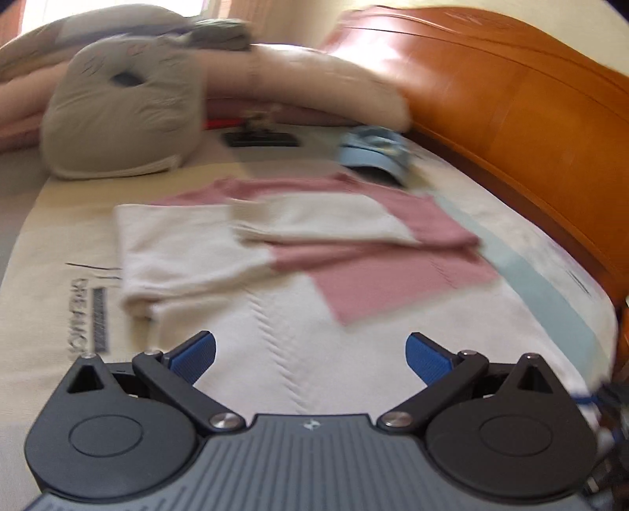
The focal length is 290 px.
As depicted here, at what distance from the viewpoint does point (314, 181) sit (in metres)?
0.439

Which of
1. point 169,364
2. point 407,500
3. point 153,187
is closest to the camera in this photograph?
point 407,500

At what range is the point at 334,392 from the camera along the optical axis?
0.643ft

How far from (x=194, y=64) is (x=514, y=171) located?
34.67 inches

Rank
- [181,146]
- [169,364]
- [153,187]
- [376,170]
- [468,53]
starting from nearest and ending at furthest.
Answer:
[169,364] → [153,187] → [181,146] → [376,170] → [468,53]

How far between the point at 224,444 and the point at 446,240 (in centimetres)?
40.2

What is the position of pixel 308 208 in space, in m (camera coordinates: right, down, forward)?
(-0.003, -0.071, 0.361)

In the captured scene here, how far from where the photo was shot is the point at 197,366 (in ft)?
0.383

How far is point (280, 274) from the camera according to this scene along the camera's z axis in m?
0.278

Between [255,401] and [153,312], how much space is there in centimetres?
10.1

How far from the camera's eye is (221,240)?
0.290 meters

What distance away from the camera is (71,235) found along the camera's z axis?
9.73 inches

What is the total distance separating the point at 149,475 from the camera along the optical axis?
3.8 cm

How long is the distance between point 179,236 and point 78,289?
119 mm

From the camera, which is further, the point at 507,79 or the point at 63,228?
the point at 507,79

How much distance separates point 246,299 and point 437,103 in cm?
102.0

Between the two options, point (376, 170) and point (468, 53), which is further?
point (468, 53)

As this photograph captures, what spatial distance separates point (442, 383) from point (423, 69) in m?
1.213

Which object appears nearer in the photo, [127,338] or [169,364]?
[169,364]

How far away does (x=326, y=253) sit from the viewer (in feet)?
1.013

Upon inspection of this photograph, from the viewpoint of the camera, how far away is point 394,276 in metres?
0.312

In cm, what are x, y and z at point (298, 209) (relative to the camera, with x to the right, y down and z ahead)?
(-1.5, -6.9, 35.7)

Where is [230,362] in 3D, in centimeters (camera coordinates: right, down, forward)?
(-5.8, 6.9, 19.7)
